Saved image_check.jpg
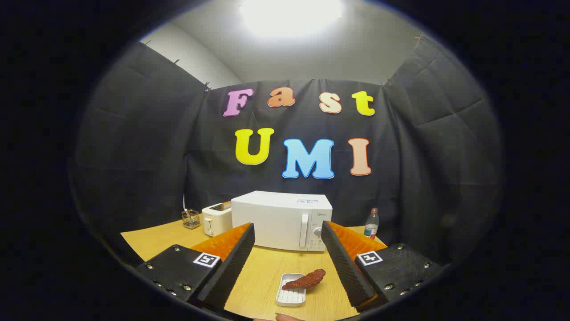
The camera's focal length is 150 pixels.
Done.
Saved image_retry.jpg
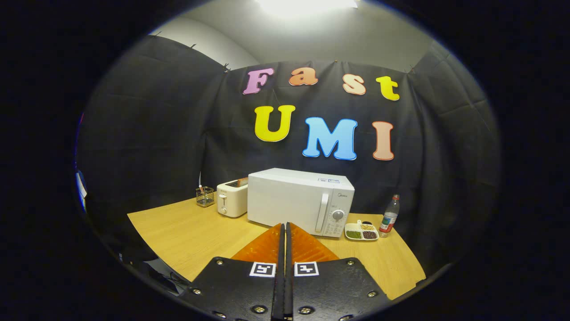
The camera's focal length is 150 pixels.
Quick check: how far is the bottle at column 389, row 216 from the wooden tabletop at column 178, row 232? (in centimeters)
approx 82.4 cm
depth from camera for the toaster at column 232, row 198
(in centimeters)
Looks like 56.2 cm.
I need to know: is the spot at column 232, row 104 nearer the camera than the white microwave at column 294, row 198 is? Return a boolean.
false
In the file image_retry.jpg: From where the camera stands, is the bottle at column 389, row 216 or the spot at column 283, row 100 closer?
The bottle at column 389, row 216 is nearer the lens.
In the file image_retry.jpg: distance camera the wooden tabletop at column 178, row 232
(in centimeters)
Maybe 38.8 cm.
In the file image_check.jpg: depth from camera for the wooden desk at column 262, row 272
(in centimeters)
Roughly 35.2 cm from the viewpoint.
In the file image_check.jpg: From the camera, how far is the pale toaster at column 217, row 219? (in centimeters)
I'd estimate 53.2 cm.
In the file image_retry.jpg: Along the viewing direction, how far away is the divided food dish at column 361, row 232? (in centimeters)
The camera is 48.5 cm from the divided food dish at column 361, row 232.
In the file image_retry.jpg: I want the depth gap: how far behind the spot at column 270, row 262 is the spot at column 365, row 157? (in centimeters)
Estimated 74.5 cm.
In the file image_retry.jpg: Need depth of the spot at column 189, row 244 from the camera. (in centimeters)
Approximately 33.4 cm.
